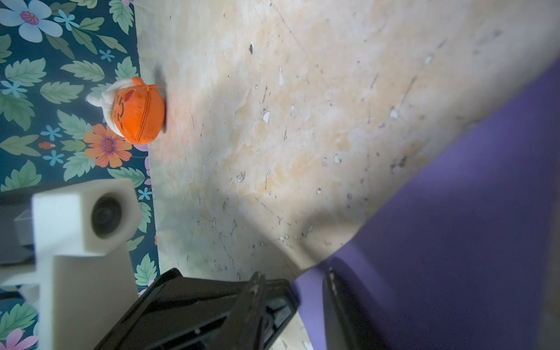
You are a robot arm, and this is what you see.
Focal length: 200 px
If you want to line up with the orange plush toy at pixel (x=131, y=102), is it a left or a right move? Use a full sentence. To line up with the orange plush toy at pixel (x=131, y=102), the gripper must shift left.
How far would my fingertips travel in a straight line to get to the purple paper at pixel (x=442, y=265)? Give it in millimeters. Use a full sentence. The purple paper at pixel (x=442, y=265) sits 63 millimeters from the gripper's fingertips.
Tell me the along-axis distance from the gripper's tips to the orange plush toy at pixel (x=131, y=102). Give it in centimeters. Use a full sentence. The remaining forward travel before the fingers are even with the orange plush toy at pixel (x=131, y=102) is 22.3 centimeters.
